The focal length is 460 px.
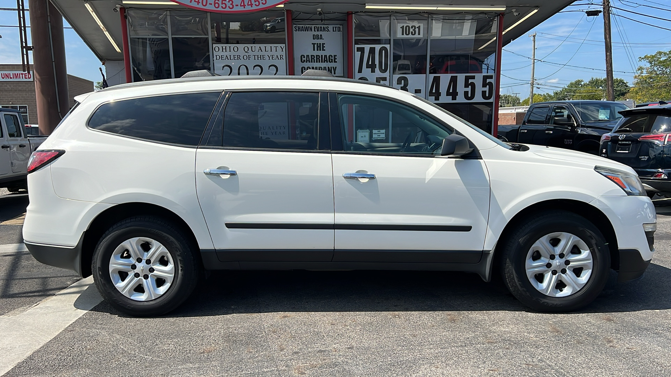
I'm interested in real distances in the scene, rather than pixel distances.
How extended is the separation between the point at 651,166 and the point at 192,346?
24.1 ft

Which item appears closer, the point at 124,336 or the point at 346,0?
the point at 124,336

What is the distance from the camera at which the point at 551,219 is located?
11.7ft

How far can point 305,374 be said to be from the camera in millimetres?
2809

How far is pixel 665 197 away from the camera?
7438mm

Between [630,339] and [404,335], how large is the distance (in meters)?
1.58

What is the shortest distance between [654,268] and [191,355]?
183 inches

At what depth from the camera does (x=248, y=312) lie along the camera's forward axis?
148 inches

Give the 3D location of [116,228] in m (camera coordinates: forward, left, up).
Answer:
(3.60, 1.73, -0.31)

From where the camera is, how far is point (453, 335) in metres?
3.31

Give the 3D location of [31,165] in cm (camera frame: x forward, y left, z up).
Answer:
(362, 241, 18)

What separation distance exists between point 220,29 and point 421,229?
26.3 feet

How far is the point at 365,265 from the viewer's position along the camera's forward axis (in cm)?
372

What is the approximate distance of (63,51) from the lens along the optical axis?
1409 cm

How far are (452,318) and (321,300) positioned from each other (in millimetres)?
1115

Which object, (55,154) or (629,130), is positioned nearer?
(55,154)

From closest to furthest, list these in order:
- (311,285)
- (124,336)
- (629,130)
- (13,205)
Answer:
(124,336) < (311,285) < (629,130) < (13,205)

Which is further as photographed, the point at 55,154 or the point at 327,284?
the point at 327,284

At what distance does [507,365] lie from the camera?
9.51ft

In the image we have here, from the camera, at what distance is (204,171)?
3559 mm

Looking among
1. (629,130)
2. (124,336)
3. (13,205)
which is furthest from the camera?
(13,205)

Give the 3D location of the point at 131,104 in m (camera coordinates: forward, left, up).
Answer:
(3.74, 1.67, 0.69)

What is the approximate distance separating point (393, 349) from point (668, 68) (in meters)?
70.3
